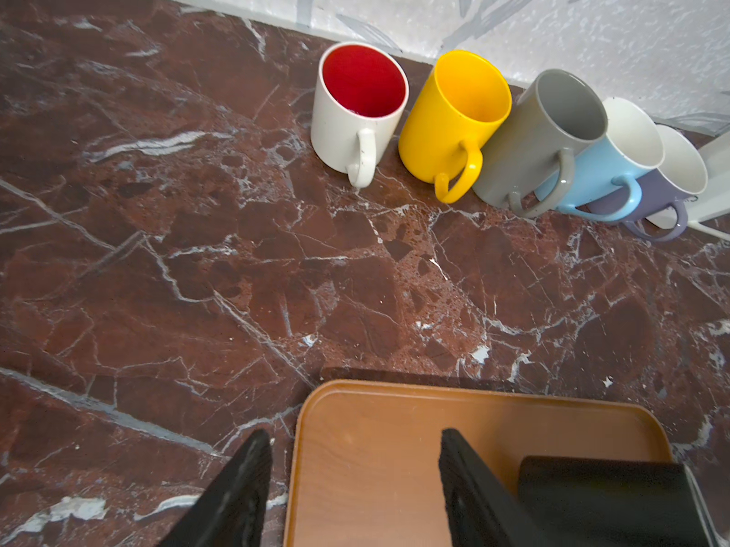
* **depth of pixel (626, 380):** 356 millimeters
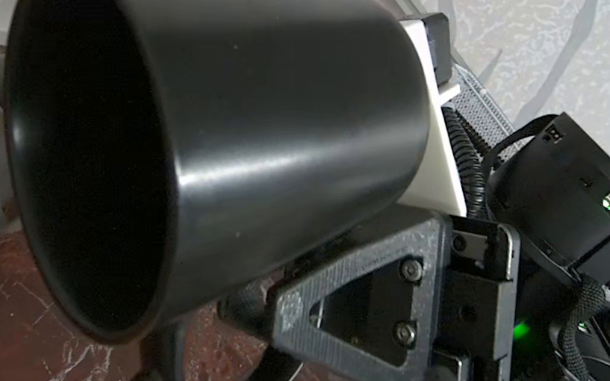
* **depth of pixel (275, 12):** 113 millimeters
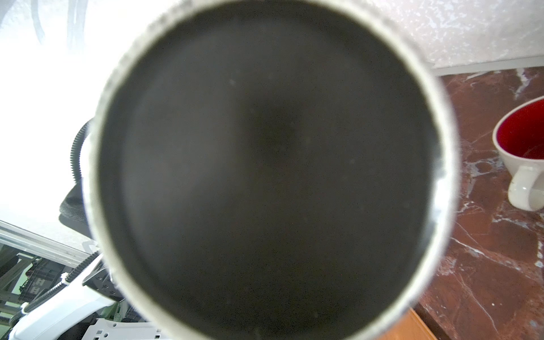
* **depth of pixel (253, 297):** 74 millimeters
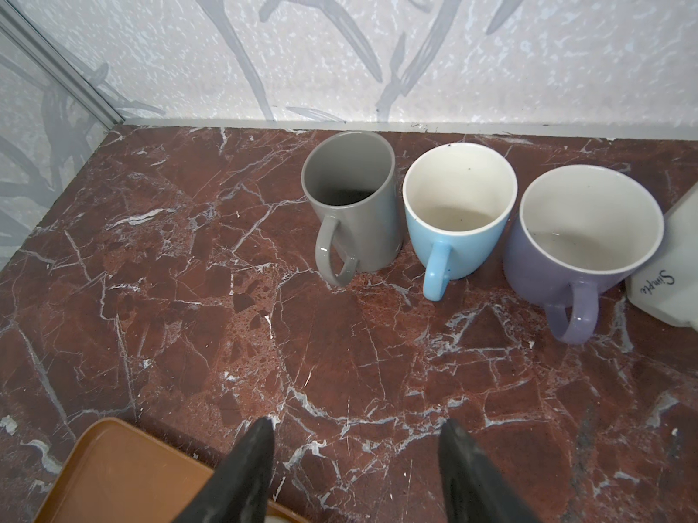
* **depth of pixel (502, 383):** 251 millimeters
